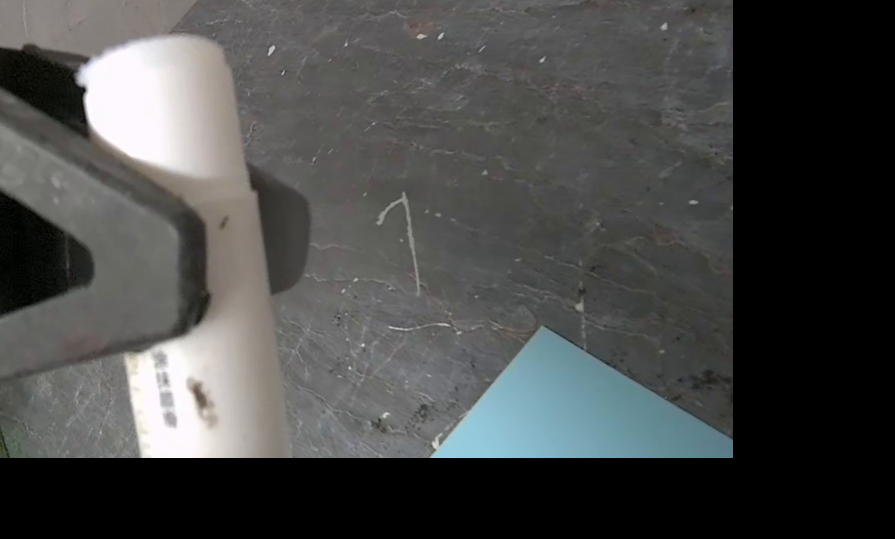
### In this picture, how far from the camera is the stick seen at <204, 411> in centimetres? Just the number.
7.4

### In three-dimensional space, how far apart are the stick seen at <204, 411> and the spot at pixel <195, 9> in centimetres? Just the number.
58.1

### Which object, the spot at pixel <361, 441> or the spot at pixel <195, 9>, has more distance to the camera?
spot at pixel <195, 9>

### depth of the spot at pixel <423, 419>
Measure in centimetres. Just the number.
30.7

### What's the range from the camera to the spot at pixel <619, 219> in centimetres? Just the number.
33.7

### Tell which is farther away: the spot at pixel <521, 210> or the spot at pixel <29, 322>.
spot at pixel <521, 210>

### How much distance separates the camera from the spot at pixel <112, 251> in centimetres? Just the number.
6.6

